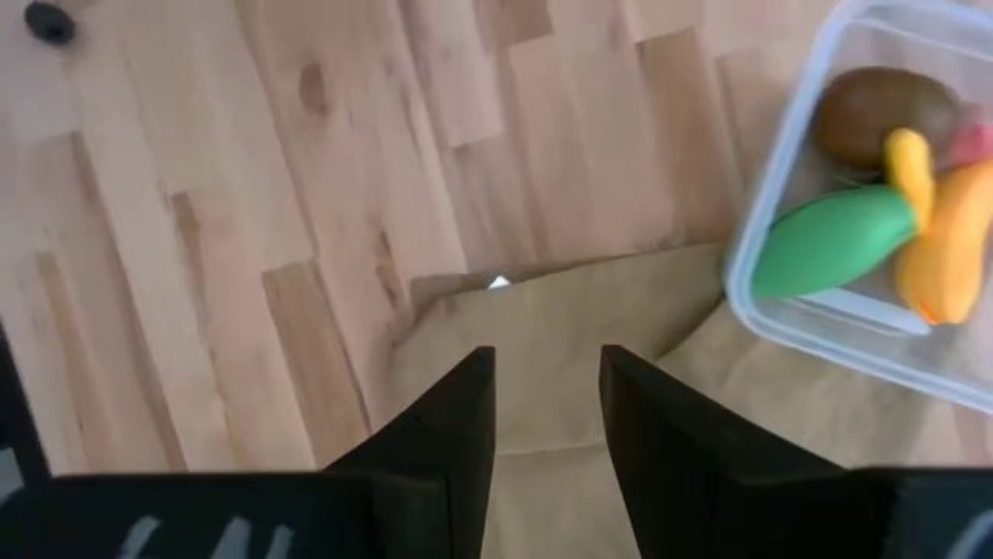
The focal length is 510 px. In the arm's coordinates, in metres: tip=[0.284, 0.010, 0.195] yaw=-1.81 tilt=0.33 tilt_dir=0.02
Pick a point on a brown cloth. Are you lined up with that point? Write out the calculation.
Brown cloth: pixel (574, 342)
Going straight down, the gripper lands at: (553, 296)
Offset right in the image ≈ 0.013 m
Offset up in the image ≈ -0.029 m
Image right, in the arm's axes = (cos(yaw), sin(yaw)) = (cos(-1.81), sin(-1.81)) = (-0.237, -0.972)
Image up, in the arm's axes = (-sin(yaw), cos(yaw)) = (0.972, -0.237)
Move = offset right · image right + offset up · image up = 0.013 · (-0.237, -0.972) + (-0.029) · (0.972, -0.237) = (-0.031, -0.006) m
Target = tip + move = (0.284, 0.010) + (-0.031, -0.006) = (0.253, 0.004) m
Length of the move = √((-0.031)² + (-0.006)²) = 0.032 m
Lined up (within 0.02 m)? 0.032 ≥ 0.02, so no
